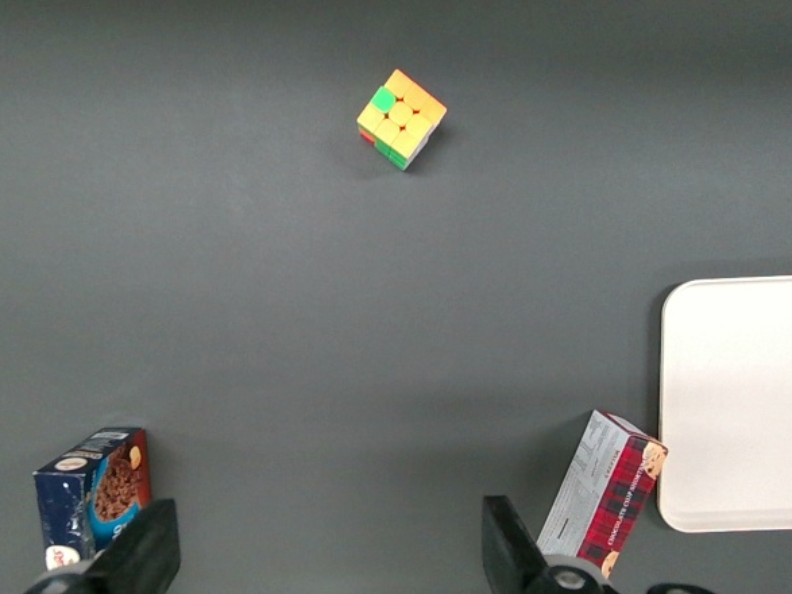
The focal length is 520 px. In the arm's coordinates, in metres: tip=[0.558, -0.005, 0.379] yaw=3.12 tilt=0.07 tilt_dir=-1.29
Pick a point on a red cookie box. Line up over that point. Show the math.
Red cookie box: at (602, 494)
Going straight down, the gripper lands at: (357, 344)
Offset right in the image ≈ 0.221 m
Offset up in the image ≈ -0.127 m
Image right, in the arm's axes = (cos(yaw), sin(yaw)) = (cos(3.12), sin(3.12)) = (-1.000, 0.022)
Image up, in the arm's axes = (-sin(yaw), cos(yaw)) = (-0.022, -1.000)
Move = offset right × image right + offset up × image up = 0.221 × (-1.000, 0.022) + (-0.127) × (-0.022, -1.000) = (-0.218, 0.132) m
Goal = tip + move = (0.558, -0.005) + (-0.218, 0.132) = (0.340, 0.127) m
Distance to move = √((-0.218)² + 0.132²) = 0.255 m
Already lined up (within 0.02 m)? 0.255 ≥ 0.02, so no
